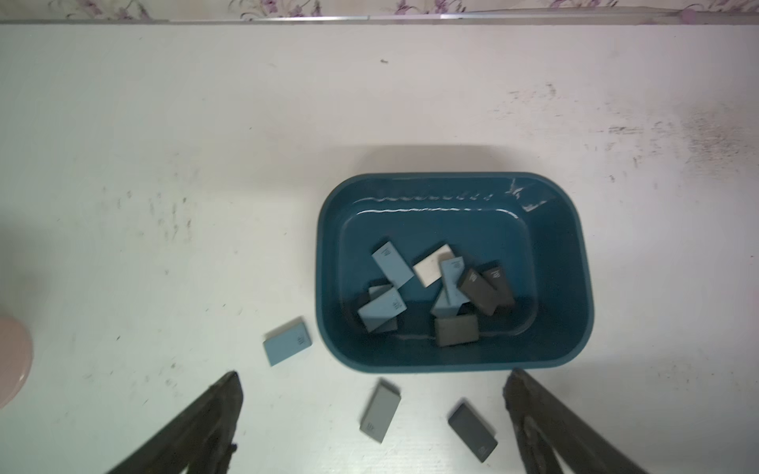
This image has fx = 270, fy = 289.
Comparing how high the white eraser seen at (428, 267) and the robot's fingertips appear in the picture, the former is higher.
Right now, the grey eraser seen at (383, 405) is 8 inches from the gripper tips.
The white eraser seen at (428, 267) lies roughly 8 inches from the fingertips.
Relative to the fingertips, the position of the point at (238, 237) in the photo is higher.
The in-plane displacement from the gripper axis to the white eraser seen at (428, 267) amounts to 2 inches right and 3 inches down.
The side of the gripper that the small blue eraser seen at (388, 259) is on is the right.
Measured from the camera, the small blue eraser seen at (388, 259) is 11 inches away.
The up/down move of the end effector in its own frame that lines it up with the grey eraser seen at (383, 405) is 7 inches down.
